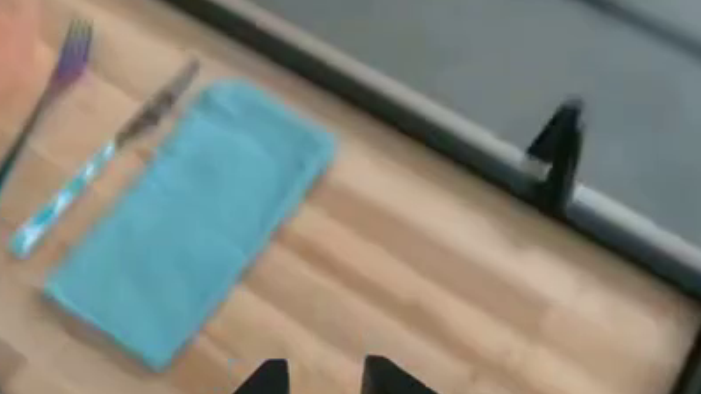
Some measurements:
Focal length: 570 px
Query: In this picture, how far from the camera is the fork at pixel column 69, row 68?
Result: 50.6 cm
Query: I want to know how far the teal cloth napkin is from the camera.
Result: 43.2 cm
